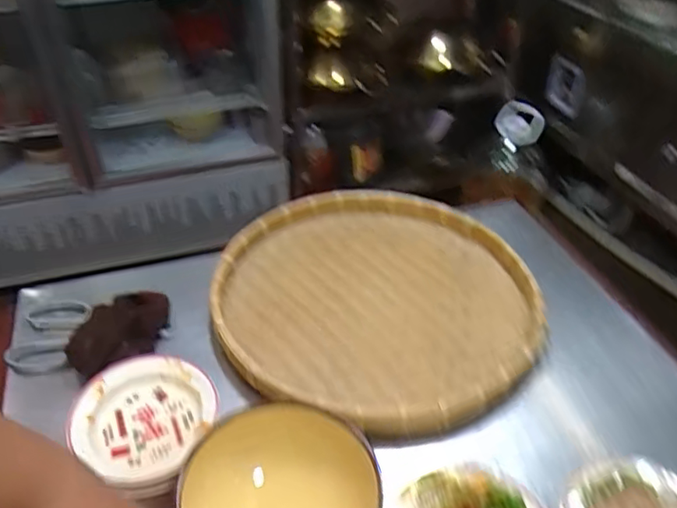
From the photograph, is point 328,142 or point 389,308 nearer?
point 389,308

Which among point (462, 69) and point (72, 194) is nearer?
point (72, 194)

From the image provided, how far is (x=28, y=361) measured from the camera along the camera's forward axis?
682 mm

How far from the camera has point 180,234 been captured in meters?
1.68

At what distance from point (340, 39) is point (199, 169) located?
0.51 meters

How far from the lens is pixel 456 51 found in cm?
171.0

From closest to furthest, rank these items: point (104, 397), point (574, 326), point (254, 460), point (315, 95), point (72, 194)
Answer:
point (254, 460)
point (104, 397)
point (574, 326)
point (72, 194)
point (315, 95)

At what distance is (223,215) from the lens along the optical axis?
168.3 centimetres

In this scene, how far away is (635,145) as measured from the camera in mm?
1715

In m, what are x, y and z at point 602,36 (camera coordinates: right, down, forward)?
(0.695, -0.575, 1.594)

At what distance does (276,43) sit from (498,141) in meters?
0.71

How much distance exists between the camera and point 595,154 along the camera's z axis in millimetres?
1798

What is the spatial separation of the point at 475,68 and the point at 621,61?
1.240 feet

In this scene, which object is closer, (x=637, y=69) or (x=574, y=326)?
(x=574, y=326)

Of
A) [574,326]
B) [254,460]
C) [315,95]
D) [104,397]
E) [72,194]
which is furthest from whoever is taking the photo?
[315,95]

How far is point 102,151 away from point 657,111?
1479 mm

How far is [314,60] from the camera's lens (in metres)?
1.58

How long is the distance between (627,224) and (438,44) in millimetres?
757

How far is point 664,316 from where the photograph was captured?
1.68m

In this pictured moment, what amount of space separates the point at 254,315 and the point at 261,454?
0.24m

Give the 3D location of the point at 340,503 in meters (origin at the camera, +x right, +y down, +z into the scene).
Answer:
(0.001, 0.220, 0.519)

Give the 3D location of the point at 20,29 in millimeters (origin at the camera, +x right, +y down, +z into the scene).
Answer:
(-610, -431, 1094)

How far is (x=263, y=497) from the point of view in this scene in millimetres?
535
